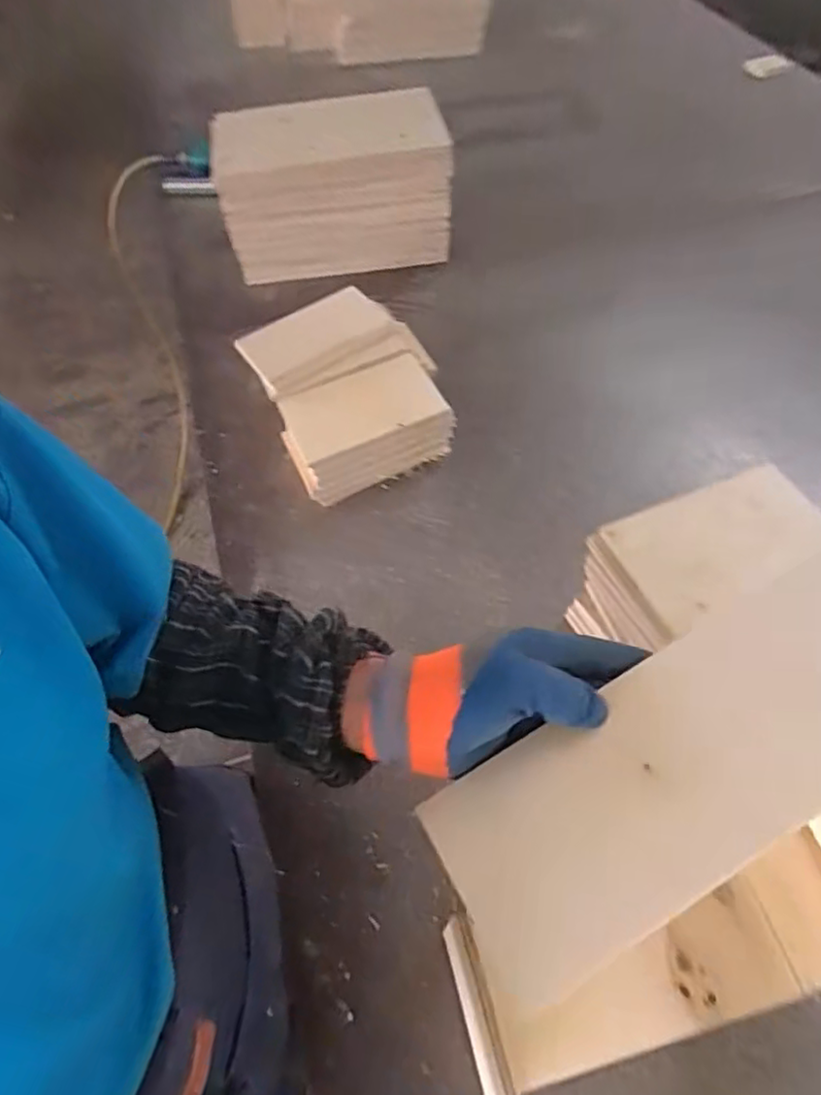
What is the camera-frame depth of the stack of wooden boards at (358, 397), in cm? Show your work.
Opposite edges: (310, 304), (396, 478)
Physical size across the view ≈ 25.6 cm
Size in the image = √((396 - 310)² + (478 - 304)²) = 194 px
Focal length ≈ 640 px
Distance from the camera = focal length × physical size / size in the image = 640 × 25.6 / 194 = 84.5 cm
